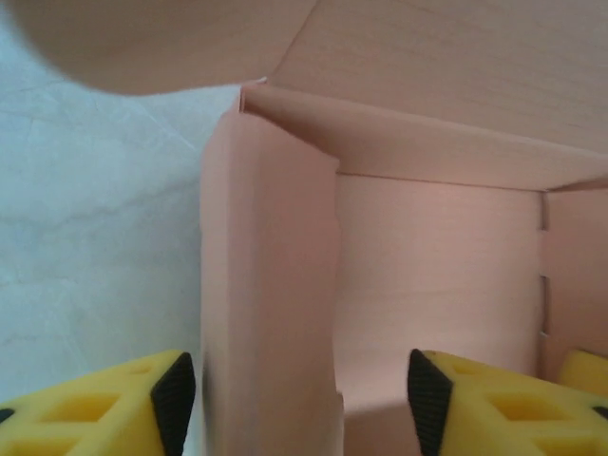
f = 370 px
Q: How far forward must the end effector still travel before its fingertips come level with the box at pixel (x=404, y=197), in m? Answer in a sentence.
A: The forward distance from the fingertips along the gripper's pointing direction to the box at pixel (x=404, y=197) is 0.061m.
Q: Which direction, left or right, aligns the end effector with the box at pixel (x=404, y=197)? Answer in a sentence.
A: Aligning the TCP with the box at pixel (x=404, y=197) requires a shift to the right.
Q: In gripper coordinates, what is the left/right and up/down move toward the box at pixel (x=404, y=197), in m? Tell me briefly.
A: You'd move 0.038m right and 0.022m up.
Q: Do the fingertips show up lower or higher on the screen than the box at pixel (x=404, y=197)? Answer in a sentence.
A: In the image, the fingertips appear lower than the box at pixel (x=404, y=197).
